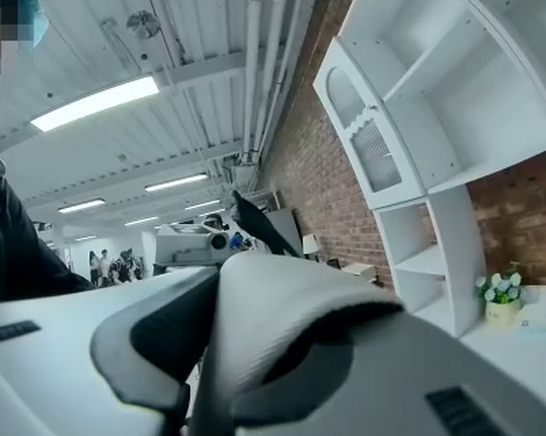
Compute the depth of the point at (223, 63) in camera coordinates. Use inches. 59.5 in
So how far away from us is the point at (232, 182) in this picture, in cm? 397.7 cm
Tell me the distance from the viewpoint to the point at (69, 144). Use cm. 183.1 cm
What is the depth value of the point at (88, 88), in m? 1.200 m
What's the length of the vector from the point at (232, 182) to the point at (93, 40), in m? 3.291 m
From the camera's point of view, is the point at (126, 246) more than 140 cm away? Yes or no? yes
